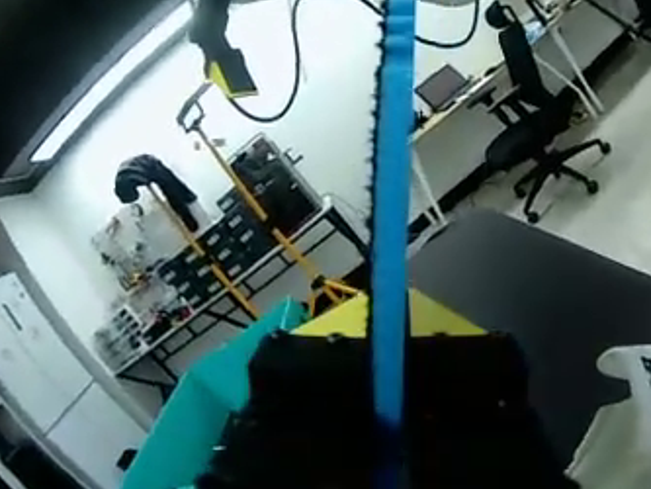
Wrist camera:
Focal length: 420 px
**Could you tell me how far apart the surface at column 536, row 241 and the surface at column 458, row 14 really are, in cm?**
about 297.2 centimeters

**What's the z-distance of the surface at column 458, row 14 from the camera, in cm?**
about 281.4 centimeters

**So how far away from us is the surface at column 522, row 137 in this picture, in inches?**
about 78.2 inches

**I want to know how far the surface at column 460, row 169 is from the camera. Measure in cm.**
about 321.1 centimeters

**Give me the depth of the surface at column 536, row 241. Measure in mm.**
about 591 millimeters

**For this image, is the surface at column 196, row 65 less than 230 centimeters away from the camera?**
no

